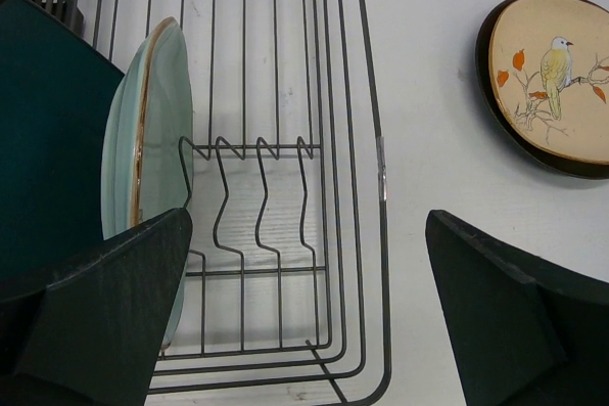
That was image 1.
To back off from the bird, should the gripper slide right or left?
left

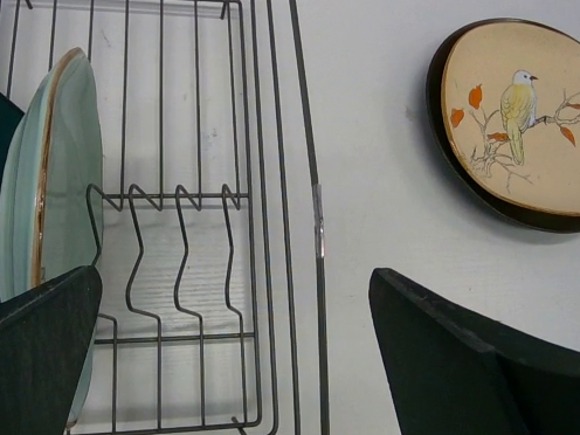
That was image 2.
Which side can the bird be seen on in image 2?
right

